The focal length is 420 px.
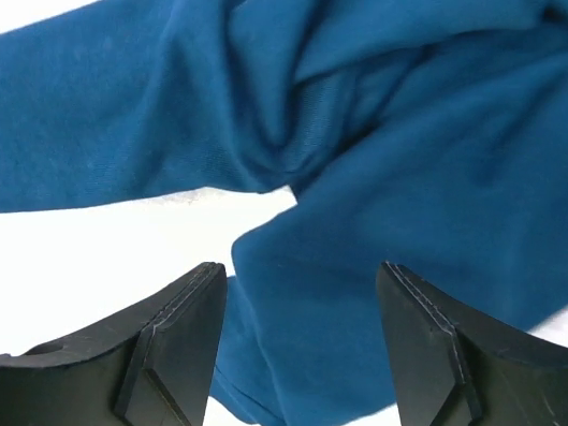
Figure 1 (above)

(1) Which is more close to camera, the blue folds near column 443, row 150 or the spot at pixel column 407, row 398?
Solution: The spot at pixel column 407, row 398
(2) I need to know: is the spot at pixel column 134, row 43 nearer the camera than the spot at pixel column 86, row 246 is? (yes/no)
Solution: Yes
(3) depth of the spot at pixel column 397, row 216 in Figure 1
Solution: 16.9 cm
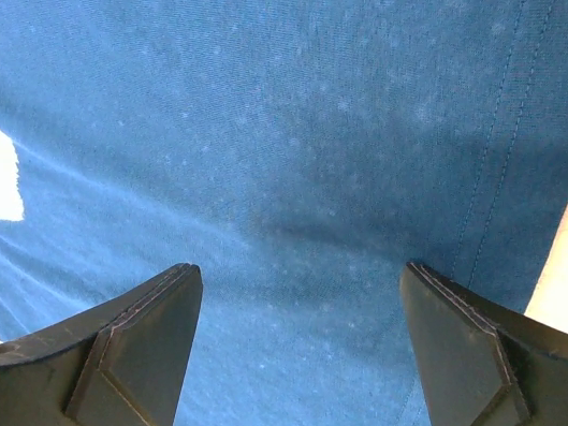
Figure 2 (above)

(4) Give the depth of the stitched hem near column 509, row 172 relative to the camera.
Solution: 12.0 cm
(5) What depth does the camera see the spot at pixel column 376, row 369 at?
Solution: 17.2 cm
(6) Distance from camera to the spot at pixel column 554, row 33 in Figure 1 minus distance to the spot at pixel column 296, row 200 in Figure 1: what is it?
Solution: -4.0 cm
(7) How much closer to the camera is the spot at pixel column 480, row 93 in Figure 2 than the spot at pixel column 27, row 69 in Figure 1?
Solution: 4.1 cm
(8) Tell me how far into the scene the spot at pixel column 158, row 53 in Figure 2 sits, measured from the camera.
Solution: 16.6 cm
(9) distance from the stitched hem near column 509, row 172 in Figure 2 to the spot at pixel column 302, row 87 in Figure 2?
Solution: 7.1 cm
